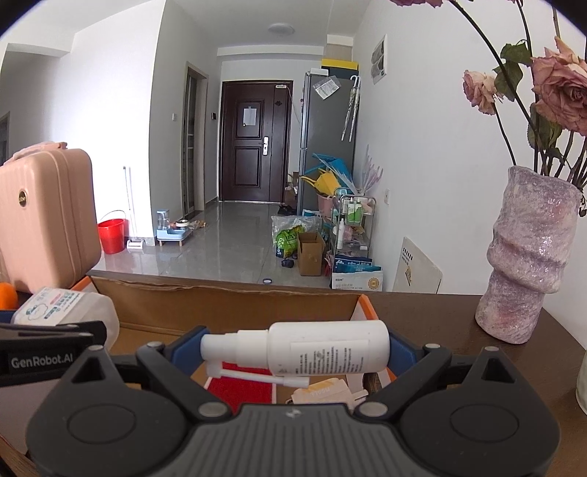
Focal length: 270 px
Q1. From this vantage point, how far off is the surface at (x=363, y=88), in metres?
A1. About 2.120 m.

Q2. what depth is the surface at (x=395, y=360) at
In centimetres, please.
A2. About 11.0 cm.

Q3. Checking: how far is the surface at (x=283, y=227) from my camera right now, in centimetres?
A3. About 258.6 cm.

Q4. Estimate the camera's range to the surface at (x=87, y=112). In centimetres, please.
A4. About 190.2 cm.

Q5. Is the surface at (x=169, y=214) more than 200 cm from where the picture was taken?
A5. Yes.

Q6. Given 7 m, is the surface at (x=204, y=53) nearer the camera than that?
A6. Yes.

